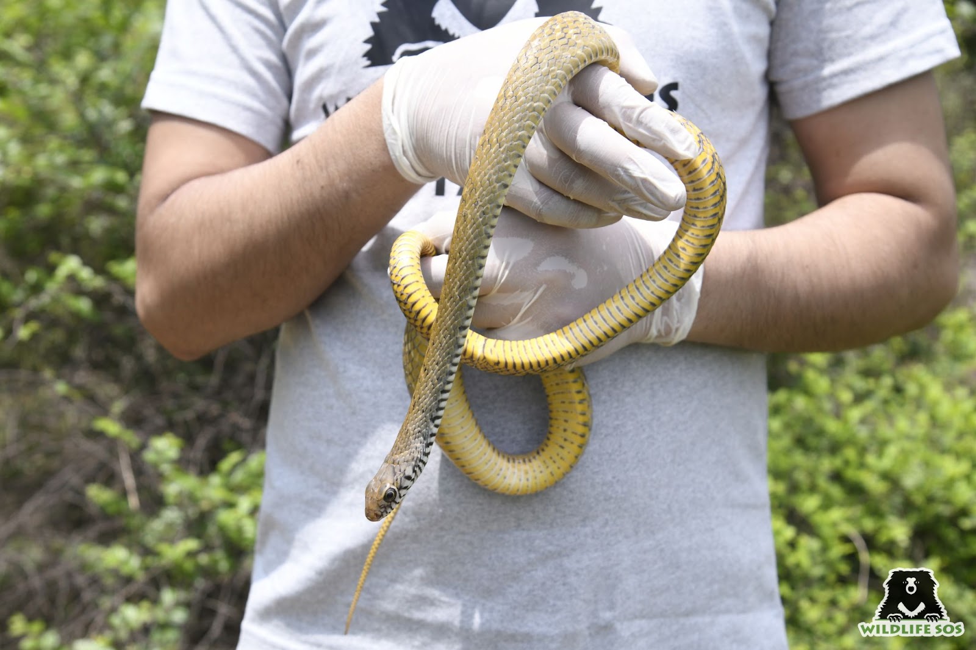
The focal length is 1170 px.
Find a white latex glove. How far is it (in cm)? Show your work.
Location: (561, 141)
Endpoints: (383, 92), (693, 156)
Size in the image = sqrt((693 - 383)**2 + (156 - 92)**2) = 317 px
True size ~ 19.0 cm
Depth = focal length * true size / size in the image = 1170 * 19.0 / 317 = 70.1 cm
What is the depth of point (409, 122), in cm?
72.6
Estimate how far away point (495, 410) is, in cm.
79.9
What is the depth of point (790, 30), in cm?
83.3
